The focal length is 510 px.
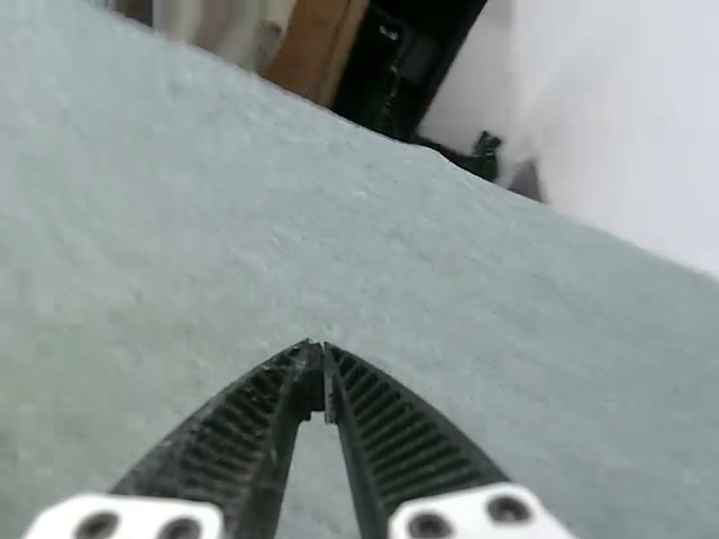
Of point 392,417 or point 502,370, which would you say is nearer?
point 392,417

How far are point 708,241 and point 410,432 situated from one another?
71.7 centimetres

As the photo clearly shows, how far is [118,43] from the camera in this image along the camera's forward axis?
0.46 metres

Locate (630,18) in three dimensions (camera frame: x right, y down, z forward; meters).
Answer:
(0.524, -0.461, 0.965)

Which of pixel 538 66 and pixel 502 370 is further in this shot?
pixel 538 66

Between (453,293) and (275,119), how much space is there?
0.22m

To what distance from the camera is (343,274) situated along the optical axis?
381mm

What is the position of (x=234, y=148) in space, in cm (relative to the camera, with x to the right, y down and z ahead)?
(-9.8, -9.4, 42.3)

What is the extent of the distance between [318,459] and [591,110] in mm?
945

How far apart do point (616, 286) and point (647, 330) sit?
0.153 ft

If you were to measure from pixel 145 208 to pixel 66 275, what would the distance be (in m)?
0.07

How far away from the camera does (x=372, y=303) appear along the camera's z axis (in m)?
0.37

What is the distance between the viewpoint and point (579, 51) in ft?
3.62

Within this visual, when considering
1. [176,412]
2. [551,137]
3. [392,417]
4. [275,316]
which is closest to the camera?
[392,417]

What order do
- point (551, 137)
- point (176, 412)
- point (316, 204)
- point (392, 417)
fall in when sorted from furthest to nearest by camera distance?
point (551, 137) → point (316, 204) → point (176, 412) → point (392, 417)

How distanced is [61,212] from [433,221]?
11.21 inches

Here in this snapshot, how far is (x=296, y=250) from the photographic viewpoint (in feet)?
1.25

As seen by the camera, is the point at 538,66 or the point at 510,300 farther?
the point at 538,66

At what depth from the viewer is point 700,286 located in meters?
0.52

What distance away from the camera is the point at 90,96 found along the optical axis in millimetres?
408

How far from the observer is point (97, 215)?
345mm

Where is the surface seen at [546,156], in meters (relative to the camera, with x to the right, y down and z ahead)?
(0.417, -0.228, 1.104)

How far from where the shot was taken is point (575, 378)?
0.39 m
